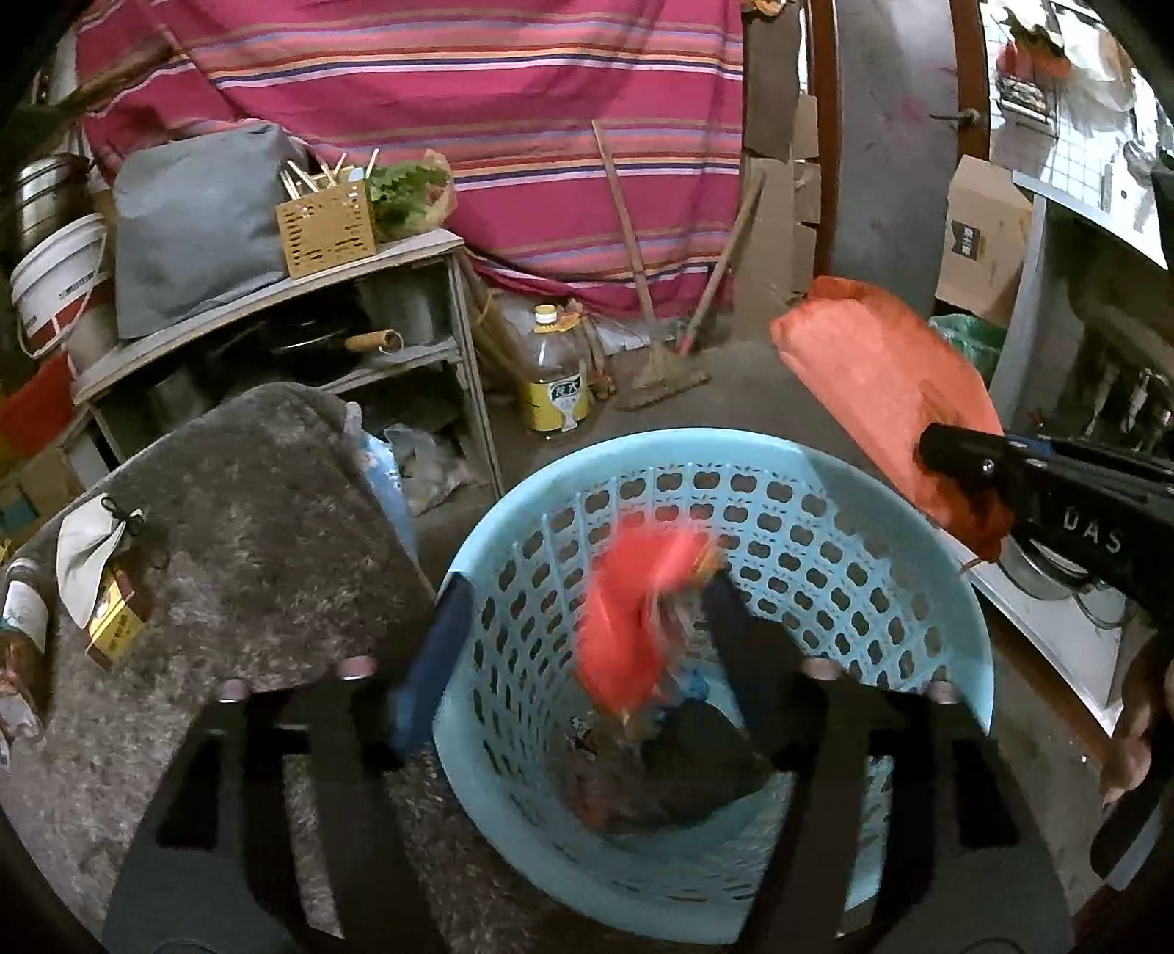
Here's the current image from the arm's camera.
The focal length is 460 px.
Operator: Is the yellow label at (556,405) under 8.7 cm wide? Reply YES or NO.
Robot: NO
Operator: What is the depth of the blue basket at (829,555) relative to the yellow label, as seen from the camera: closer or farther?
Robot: closer
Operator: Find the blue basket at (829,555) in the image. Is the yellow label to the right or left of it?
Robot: left
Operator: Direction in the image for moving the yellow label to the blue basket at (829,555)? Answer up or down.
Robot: down
